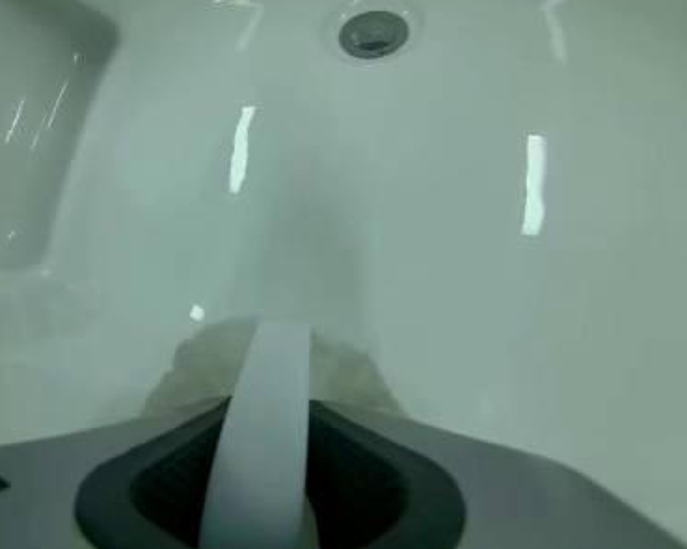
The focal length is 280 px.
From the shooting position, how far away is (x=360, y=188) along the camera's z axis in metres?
0.210

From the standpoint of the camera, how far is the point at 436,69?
208mm

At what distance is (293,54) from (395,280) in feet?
0.784

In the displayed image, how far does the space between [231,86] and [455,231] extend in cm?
25.6

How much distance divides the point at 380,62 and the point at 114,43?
46.2 centimetres

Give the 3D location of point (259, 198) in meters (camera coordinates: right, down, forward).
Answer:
(-0.069, -0.065, 0.224)

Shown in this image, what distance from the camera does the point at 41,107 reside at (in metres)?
0.259

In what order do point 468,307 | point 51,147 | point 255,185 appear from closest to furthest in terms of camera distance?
point 468,307 → point 255,185 → point 51,147

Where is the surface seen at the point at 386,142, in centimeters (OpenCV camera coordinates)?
(3.6, -10.1, 20.9)

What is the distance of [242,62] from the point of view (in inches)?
9.62

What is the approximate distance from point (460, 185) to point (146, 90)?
15.20 inches

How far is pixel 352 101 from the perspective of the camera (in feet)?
0.716

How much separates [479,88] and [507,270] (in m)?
0.145

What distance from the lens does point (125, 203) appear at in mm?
253

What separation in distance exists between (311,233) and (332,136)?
0.084 meters

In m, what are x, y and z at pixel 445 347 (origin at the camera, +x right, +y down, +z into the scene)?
(0.069, 0.048, 0.188)

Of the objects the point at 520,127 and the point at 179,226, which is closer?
the point at 520,127

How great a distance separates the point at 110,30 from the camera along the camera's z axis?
279mm

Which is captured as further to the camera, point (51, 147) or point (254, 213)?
point (51, 147)

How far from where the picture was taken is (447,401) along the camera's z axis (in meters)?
0.185

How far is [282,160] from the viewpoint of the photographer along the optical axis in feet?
0.738

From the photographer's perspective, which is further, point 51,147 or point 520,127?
point 51,147

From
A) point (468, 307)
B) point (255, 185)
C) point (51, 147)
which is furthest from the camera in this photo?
point (51, 147)
